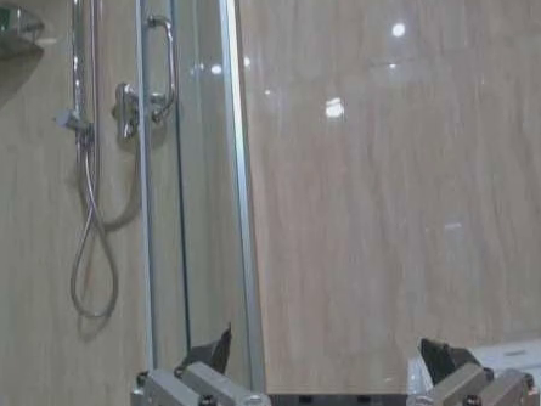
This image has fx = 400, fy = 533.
Operator: between the surface at <474, 220> and the surface at <277, 156> which is further from camera
Robot: The surface at <277, 156>.
Operator: depth check: the surface at <145, 199> beyond the surface at <474, 266>? Return a boolean.
Robot: False
Operator: Is the surface at <243, 198> at less than 70 inches from the camera? Return a boolean.
Robot: True
